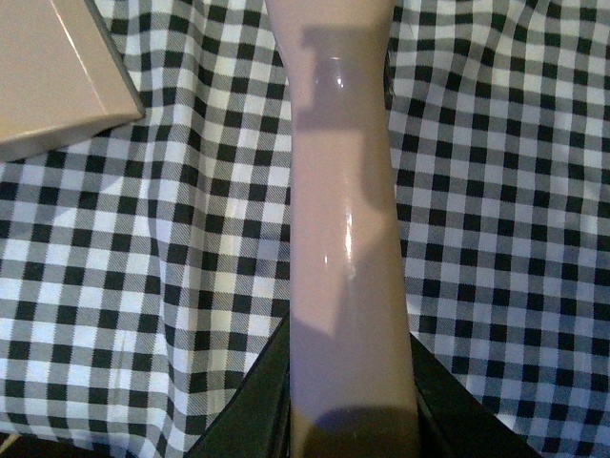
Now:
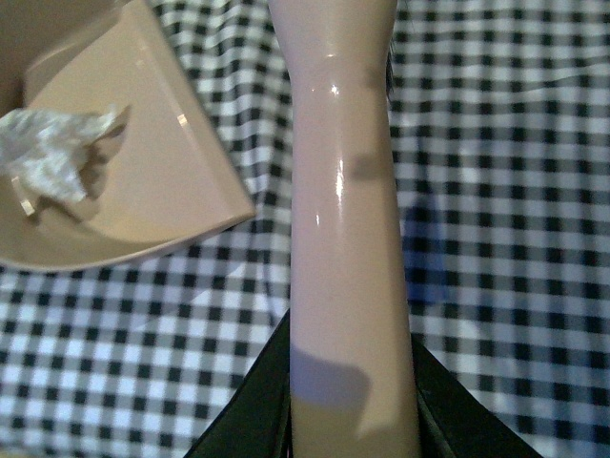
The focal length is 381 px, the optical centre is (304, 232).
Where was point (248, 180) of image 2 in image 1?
[131, 73]
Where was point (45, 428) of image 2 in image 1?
out of view
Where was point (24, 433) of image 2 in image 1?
out of view
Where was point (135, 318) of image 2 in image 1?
out of view
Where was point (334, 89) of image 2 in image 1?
moved
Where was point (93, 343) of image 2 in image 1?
out of view
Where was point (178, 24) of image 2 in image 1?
out of view
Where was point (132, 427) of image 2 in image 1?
out of view
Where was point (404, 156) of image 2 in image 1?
hidden
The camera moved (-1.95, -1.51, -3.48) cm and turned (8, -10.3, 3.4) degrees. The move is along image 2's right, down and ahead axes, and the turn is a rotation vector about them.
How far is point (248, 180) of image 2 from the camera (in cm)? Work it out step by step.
Match in image 1: (131, 73)
Lens distortion: small
Without the rotation = (131, 73) rotated by (-8, 10.3, -3.4) degrees = (207, 147)
Disparity in x = 207 - 248 = -41 px
Pixels from centre = 207 - 304 = -97 px
Depth = (focal length · move right - pixels from centre · move ahead) / disparity = (381 · (-1.95) - (-97) · (-3.48)) / (-41) = (-742.95 - 337.56) / (-41) = -1080.51 / (-41) = 26.4 cm
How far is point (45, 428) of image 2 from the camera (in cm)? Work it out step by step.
Match in image 1: out of view, so can't triangulate
Depth by eye ≈ 23.3 cm
